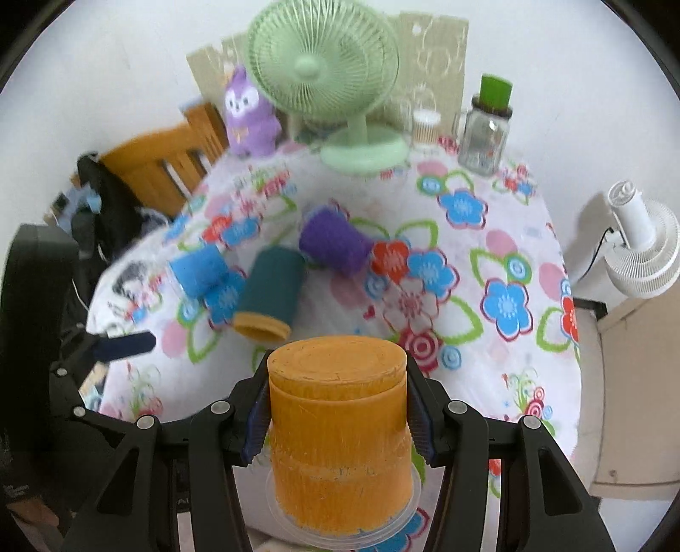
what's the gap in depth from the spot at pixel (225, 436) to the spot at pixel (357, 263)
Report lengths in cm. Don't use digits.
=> Twenty-four centimetres.
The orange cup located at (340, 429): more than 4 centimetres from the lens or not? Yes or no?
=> Yes.
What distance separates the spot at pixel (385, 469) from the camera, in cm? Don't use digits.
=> Eight centimetres.
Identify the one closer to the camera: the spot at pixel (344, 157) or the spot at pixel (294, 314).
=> The spot at pixel (294, 314).
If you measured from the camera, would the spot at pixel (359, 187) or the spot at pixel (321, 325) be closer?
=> The spot at pixel (321, 325).
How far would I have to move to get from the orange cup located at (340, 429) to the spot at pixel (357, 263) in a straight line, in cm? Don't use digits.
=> Twenty-five centimetres.
